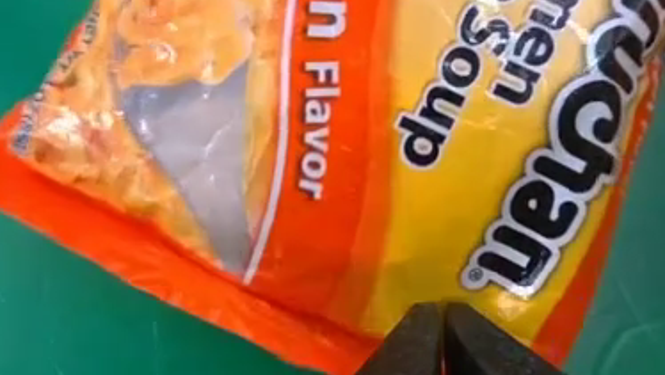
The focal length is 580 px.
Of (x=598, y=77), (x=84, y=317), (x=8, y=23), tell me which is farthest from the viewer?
(x=8, y=23)

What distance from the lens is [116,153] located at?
0.353ft

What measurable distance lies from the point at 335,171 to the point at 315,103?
0.01 metres

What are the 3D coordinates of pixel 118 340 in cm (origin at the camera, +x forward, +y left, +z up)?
(12.3, 4.4, -3.2)

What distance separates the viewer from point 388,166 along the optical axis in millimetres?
98

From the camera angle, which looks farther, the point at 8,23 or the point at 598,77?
the point at 8,23

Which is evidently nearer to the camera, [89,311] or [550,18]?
[550,18]

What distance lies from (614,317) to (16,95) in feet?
0.47

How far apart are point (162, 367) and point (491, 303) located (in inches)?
2.69

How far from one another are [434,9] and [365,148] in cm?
2.6

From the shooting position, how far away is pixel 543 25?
9.4cm

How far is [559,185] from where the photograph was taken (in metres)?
0.10

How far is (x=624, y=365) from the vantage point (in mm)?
105

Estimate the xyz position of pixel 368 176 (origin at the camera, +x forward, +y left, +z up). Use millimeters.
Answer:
(99, -7, 2)

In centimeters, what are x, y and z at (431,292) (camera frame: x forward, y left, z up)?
(10.0, -1.8, -1.9)

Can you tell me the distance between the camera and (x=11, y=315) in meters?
0.13

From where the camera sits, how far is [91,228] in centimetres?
11.1

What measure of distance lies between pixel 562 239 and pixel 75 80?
0.09 metres

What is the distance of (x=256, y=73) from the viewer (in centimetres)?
10.2

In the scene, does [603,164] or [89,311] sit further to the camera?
[89,311]

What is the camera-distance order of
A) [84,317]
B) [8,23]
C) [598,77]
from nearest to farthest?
[598,77] → [84,317] → [8,23]

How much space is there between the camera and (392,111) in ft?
0.32

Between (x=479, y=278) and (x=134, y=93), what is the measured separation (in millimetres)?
70
